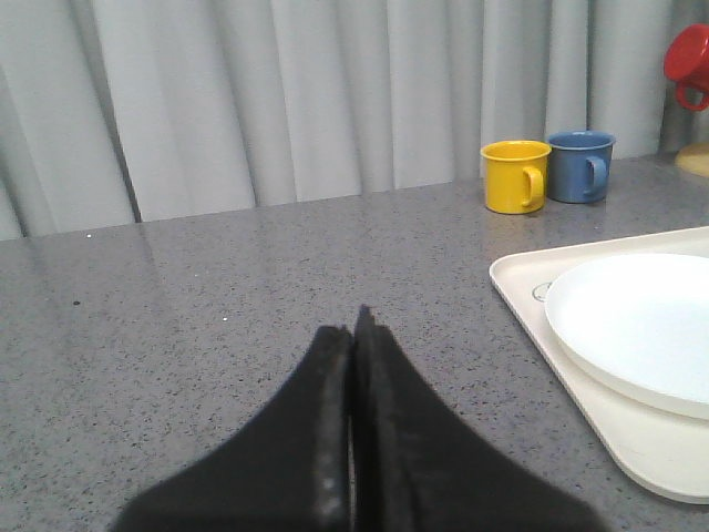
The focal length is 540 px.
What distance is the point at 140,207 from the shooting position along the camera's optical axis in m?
0.72

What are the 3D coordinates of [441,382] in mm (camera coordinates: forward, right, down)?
(375, 59, 97)

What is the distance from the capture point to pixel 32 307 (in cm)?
53.9

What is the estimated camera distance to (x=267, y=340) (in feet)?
1.46

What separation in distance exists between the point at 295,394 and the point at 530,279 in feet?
1.42

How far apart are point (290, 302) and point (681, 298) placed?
1.062 feet

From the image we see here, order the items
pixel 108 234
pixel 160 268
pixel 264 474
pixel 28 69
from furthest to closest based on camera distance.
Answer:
pixel 108 234 → pixel 28 69 → pixel 160 268 → pixel 264 474

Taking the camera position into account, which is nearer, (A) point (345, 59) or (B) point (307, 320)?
(B) point (307, 320)

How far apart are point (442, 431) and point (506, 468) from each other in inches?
0.44

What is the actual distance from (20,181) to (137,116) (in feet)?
0.60

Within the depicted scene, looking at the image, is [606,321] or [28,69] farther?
[28,69]

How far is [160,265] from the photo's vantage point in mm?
599

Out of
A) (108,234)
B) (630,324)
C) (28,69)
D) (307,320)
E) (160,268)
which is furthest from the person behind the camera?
(108,234)

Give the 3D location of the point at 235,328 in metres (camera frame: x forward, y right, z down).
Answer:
(0.465, -0.103, 0.075)

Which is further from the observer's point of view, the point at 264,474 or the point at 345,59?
the point at 345,59

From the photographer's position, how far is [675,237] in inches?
20.38

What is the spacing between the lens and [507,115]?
0.73 meters

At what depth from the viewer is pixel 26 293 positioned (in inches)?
22.50

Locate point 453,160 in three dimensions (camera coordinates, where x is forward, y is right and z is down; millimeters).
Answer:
(755, 136, -113)

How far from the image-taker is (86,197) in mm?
709

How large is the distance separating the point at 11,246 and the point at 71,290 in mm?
204

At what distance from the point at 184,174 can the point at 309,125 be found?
175mm

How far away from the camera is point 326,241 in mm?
618
